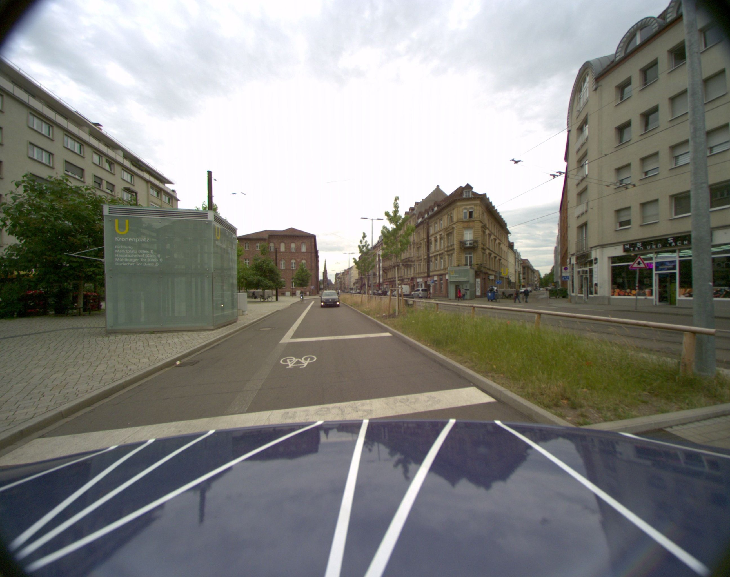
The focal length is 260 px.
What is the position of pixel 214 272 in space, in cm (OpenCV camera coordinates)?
(-572, -71, 966)

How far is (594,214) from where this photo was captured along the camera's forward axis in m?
20.0

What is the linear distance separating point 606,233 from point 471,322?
1915 cm

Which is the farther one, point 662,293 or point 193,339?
point 662,293

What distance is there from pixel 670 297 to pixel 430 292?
86.9ft

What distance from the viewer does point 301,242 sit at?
7050 cm

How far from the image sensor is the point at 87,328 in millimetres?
11330

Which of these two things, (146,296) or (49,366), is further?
(146,296)

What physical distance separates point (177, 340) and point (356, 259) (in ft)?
47.4

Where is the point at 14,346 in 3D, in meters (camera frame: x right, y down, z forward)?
(-10.88, 1.69, 7.93)

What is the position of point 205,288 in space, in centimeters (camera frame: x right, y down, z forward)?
(-579, -12, 921)

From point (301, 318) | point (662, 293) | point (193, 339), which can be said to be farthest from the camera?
point (662, 293)

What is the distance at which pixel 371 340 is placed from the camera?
26.9 feet

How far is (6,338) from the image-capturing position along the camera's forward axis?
29.2 ft

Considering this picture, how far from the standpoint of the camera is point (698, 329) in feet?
10.8

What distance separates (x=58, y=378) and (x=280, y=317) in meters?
10.8

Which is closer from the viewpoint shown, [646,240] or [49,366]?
[49,366]

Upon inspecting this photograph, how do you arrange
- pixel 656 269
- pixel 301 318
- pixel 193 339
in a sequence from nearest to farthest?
pixel 193 339 < pixel 301 318 < pixel 656 269

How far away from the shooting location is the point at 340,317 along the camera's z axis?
48.7ft

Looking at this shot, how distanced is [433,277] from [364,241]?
31.0 m

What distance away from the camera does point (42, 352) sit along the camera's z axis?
718 centimetres

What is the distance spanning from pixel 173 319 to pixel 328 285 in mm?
68475

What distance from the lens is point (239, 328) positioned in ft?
35.7
